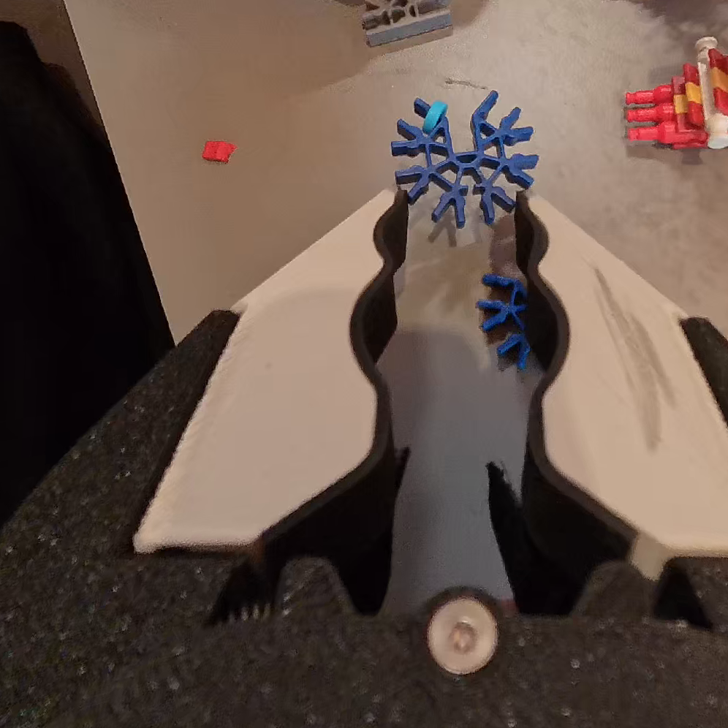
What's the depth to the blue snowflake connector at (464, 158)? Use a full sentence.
Seen from the camera, the blue snowflake connector at (464, 158) lies at a depth of 14.3 centimetres.
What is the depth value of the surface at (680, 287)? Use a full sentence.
The range from the camera to the surface at (680, 287) is 15.0 centimetres.
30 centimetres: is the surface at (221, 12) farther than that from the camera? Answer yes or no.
No.
